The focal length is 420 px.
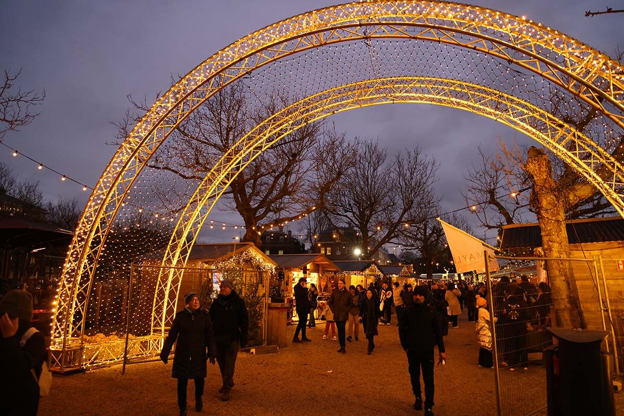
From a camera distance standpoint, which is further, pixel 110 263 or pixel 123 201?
pixel 110 263

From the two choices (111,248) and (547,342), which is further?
(111,248)

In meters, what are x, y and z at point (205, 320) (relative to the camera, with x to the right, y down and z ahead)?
(-1.48, 1.56, 5.78)

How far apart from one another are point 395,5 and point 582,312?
7084mm

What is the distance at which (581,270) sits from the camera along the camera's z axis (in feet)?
36.7

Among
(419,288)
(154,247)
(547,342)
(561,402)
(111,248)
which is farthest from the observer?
(111,248)

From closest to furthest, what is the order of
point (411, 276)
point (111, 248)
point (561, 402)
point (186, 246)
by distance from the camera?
point (561, 402), point (186, 246), point (111, 248), point (411, 276)

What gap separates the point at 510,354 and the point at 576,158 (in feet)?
14.3

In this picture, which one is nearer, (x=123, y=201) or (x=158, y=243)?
(x=123, y=201)

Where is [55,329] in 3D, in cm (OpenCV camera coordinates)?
(-508, 241, 827)

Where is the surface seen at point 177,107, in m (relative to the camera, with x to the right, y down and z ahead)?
(-2.77, -2.08, 8.59)

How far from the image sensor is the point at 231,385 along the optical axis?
21.6 ft

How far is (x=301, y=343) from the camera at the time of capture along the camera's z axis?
41.3 ft

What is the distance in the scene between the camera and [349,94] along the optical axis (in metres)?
11.0

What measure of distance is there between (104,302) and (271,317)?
8852 mm

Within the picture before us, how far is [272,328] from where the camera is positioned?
11594 millimetres

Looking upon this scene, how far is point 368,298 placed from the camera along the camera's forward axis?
1155 centimetres

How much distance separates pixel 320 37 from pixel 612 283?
9965 millimetres

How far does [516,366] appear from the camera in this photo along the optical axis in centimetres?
847

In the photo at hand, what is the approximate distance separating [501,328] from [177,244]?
8.64 metres

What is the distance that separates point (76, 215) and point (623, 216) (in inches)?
1744

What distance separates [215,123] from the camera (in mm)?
19781

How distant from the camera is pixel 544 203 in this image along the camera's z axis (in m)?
8.81
